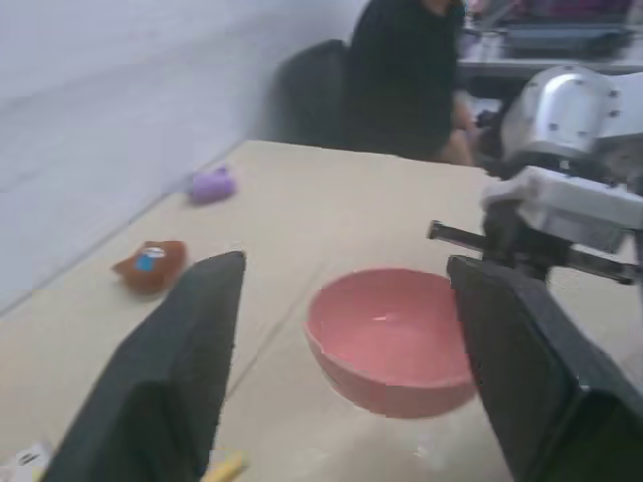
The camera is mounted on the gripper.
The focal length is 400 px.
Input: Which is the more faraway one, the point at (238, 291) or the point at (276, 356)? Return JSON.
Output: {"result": "point at (276, 356)"}
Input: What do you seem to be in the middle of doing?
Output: I seem to be doing a tabletop manipulation task around a pink bowl, perhaps picking up objects or placing them in it.
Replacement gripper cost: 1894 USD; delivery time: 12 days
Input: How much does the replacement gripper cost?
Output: 1894 USD
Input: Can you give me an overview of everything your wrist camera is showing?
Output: Two dark gripper fingers frame a pale tabletop with a pink bowl between them, and a brown object with a blue patch and a small purple item lie further back by a whitish wall. Part of another robot arm, white and black, is on the right. A person in dark clothing is in the background, and a yellow object is partly visible near the bottom edge.
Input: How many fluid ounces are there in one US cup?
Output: 8 fluid ounces
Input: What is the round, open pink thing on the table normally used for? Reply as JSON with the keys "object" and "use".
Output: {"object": "bowl", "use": "holding or serving food"}
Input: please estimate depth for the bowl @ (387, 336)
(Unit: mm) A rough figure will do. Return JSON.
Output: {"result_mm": 270}
